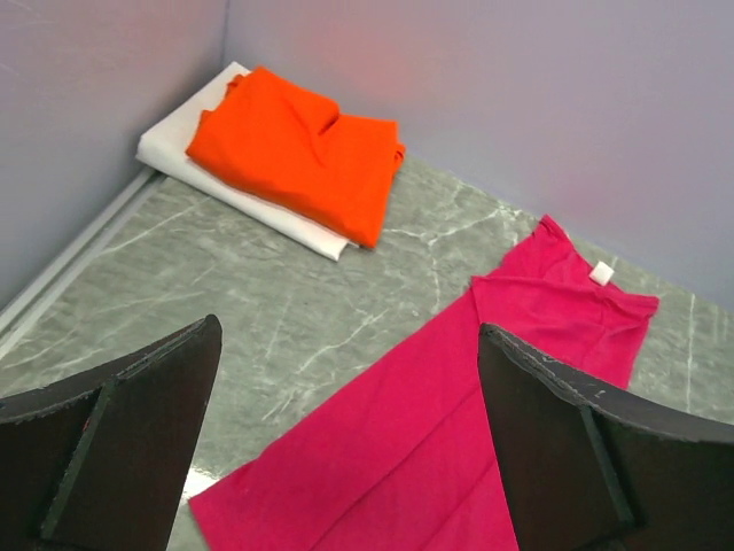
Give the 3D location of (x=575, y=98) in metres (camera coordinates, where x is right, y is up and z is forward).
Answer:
(0.269, 0.231, 0.571)

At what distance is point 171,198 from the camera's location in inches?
19.62

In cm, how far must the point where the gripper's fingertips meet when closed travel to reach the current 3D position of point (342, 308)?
34.3

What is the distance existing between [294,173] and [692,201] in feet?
1.818

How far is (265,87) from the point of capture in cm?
56.4

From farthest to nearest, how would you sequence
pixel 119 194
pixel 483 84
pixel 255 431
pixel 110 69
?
pixel 483 84, pixel 119 194, pixel 110 69, pixel 255 431

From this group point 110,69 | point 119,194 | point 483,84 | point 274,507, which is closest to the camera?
point 274,507

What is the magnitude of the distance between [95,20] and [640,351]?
2.379ft

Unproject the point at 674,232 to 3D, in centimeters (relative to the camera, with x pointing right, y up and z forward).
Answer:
(46.5, 6.9, 66.7)

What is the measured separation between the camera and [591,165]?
62.8cm

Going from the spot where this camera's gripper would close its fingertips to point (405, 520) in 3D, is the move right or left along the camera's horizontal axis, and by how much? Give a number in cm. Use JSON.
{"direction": "right", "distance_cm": 4.1}

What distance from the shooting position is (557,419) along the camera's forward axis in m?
0.087

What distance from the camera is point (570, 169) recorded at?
640 mm

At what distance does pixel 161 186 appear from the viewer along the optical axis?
502 mm

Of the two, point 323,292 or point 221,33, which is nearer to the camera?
point 323,292

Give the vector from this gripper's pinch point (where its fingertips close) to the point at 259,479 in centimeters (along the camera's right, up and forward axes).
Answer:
(-8.1, -14.8, 21.8)

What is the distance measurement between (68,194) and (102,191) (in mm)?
54

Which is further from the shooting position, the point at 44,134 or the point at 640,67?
the point at 640,67

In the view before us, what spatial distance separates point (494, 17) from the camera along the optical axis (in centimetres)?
53.2

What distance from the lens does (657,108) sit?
1.816 feet

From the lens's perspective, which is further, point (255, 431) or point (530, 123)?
point (530, 123)

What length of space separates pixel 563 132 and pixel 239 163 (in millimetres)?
430

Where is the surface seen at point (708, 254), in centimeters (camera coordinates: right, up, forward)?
(52.4, 3.7, 67.8)

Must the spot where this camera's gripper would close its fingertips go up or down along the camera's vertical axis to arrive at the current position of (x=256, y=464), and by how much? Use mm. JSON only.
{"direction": "down", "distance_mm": 138}

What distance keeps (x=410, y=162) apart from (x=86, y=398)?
63.8 cm

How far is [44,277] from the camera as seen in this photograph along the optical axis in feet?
1.385

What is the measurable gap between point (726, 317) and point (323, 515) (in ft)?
2.403
